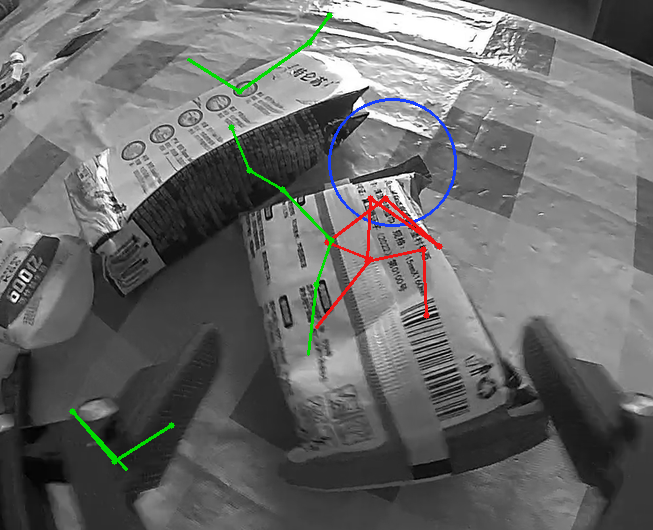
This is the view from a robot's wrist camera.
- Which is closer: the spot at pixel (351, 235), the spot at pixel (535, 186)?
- The spot at pixel (351, 235).
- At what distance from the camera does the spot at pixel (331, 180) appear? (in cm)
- Approximately 16.8 cm.
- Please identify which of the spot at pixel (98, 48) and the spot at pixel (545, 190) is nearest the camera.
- The spot at pixel (545, 190).
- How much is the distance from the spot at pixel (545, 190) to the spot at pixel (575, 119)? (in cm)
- Approximately 6.1 cm.
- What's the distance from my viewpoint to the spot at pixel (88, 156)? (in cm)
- Approximately 19.7 cm.
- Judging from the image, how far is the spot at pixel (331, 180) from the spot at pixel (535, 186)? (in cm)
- Approximately 8.8 cm.
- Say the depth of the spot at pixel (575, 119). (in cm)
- Approximately 17.3 cm.
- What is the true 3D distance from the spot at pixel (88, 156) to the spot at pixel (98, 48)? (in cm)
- Approximately 14.7 cm.
